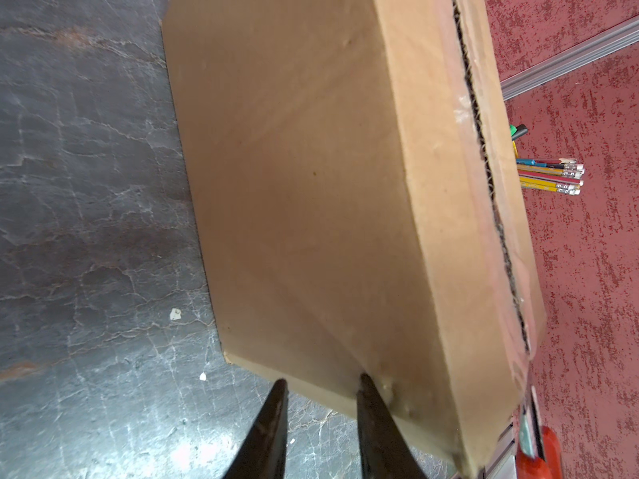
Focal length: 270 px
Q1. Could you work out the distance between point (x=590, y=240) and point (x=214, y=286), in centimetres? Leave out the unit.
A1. 71.3

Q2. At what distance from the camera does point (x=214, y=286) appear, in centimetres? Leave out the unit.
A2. 18.2

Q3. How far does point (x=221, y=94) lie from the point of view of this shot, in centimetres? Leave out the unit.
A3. 14.1

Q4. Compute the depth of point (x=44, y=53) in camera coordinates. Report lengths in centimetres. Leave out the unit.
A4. 14.8

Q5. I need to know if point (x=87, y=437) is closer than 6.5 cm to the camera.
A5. no

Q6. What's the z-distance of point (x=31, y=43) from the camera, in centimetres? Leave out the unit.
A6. 14.6

